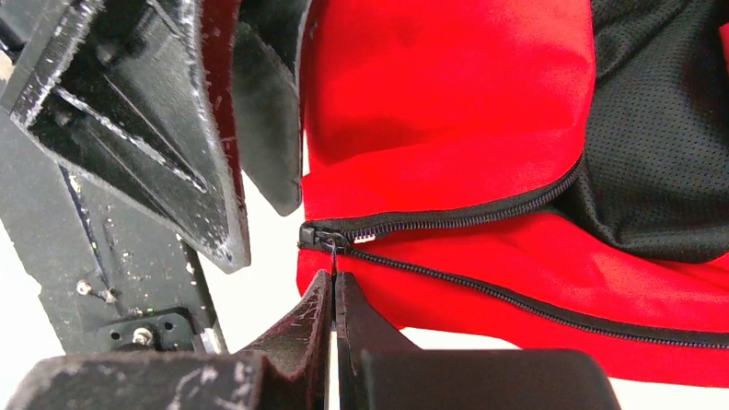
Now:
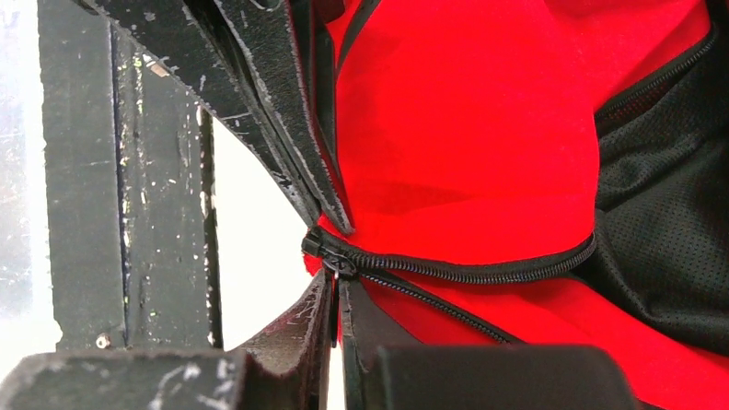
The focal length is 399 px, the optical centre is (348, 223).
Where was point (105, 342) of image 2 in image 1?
[86, 288]
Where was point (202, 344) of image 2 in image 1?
[183, 276]
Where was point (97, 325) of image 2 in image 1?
[72, 274]
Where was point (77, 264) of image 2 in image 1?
[31, 218]
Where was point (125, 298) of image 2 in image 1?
[93, 244]
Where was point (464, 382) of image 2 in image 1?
on the gripper
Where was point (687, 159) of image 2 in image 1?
[671, 25]
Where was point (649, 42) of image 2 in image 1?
out of view
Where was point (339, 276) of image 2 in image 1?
moved
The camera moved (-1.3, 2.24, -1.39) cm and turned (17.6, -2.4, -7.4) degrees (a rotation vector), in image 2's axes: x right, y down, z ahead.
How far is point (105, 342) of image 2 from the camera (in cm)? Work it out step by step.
Match in image 1: (86, 288)
Lens distortion: small
Corrected for the turn = (86, 288) rotated by (-17.6, 2.4, 7.4) degrees = (73, 383)
Parallax in y = 383 - 342 = 41 px
Pixels from centre = 383 - 223 = 160 px
Depth = (focal length * move down - pixels from centre * move ahead) / parallax = (399 * 2.24 - 160 * (-1.39)) / 41 = (893.76 - (-222.4)) / 41 = 1116.16 / 41 = 27.2 cm
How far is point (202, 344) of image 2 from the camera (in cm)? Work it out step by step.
Match in image 1: (183, 276)
Lens distortion: small
Corrected for the turn = (183, 276) rotated by (-17.6, 2.4, 7.4) degrees = (175, 385)
Parallax in y = 385 - 344 = 41 px
Pixels from centre = 385 - 223 = 162 px
Depth = (focal length * move down - pixels from centre * move ahead) / parallax = (399 * 2.24 - 162 * (-1.39)) / 41 = (893.76 - (-225.18)) / 41 = 1118.94 / 41 = 27.3 cm
